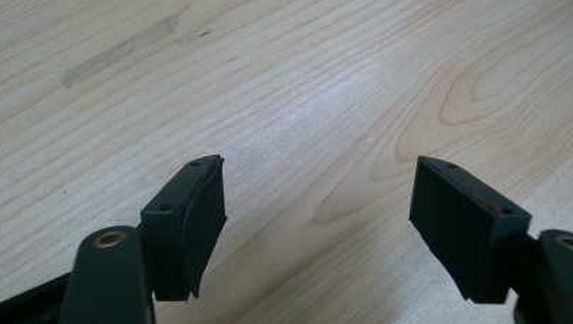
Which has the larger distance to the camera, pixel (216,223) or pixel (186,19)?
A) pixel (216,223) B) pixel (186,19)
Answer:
B
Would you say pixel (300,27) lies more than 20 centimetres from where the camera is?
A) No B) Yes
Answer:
A
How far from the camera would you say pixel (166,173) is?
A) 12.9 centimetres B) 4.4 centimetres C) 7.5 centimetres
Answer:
A
